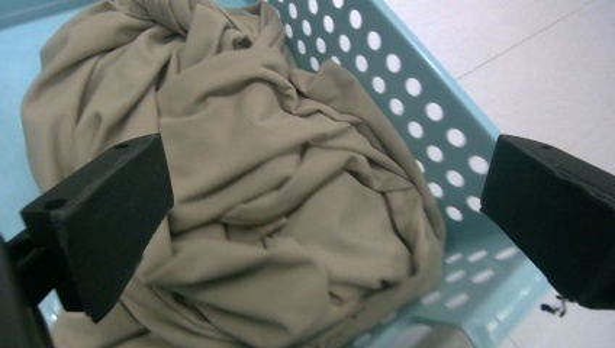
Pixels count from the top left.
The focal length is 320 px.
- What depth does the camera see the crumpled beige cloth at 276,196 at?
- 13.0 cm.
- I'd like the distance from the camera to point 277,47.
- Around 18.0 cm.
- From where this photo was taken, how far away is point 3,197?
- Close to 15.8 cm.
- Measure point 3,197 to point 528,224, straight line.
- About 22.3 cm, straight-line.
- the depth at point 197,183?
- Maybe 13.1 cm.
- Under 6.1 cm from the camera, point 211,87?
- No.
